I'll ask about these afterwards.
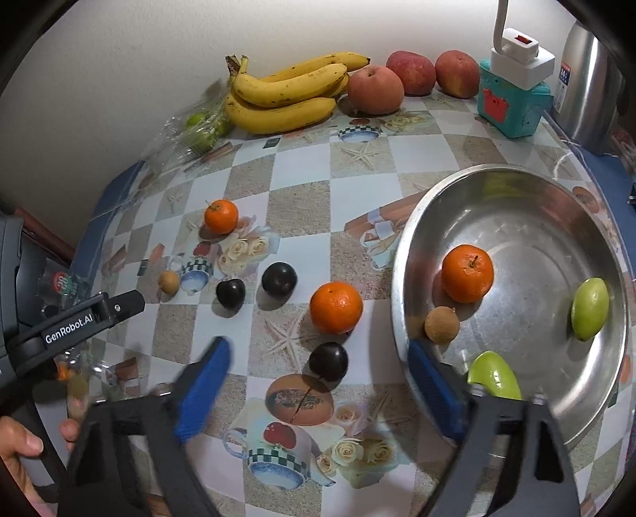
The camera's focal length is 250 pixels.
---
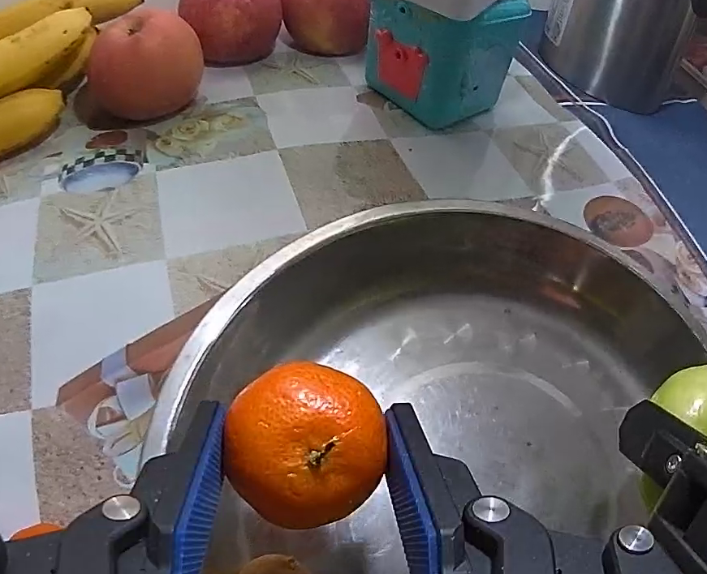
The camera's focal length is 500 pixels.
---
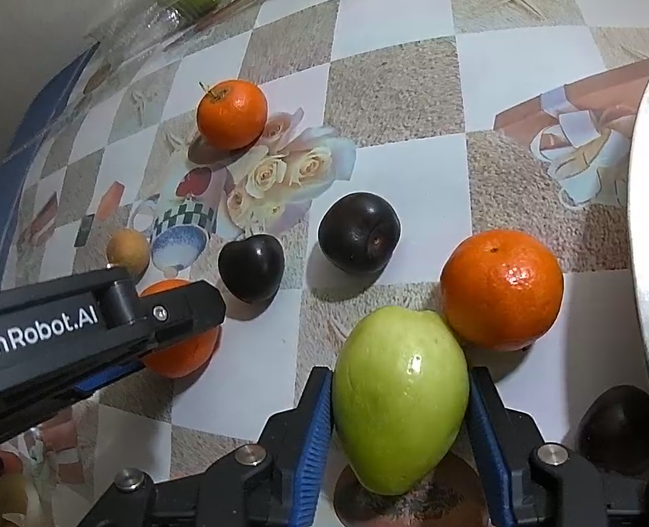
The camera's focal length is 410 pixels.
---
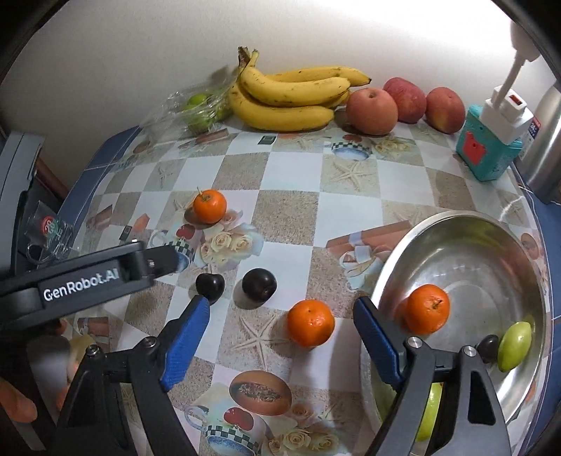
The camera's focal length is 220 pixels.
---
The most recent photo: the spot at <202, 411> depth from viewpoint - 5.5 in
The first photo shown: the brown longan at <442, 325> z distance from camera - 5.3 in
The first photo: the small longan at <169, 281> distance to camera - 8.7 in
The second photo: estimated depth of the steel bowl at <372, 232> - 7.8 in
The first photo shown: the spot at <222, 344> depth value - 3.9 in
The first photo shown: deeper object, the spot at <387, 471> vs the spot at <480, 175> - the spot at <480, 175>
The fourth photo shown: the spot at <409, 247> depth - 5.8 in
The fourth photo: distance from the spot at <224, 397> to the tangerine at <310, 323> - 4.2 in
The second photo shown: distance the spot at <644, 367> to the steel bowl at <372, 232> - 5.5 in
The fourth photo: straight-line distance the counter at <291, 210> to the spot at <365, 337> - 5.9 in
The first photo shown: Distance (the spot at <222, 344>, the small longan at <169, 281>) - 6.6 in
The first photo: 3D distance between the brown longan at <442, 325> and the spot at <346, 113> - 11.5 in
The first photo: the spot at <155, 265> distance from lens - 10.5 in
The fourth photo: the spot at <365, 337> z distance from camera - 3.7 in
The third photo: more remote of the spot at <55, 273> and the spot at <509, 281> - the spot at <55, 273>
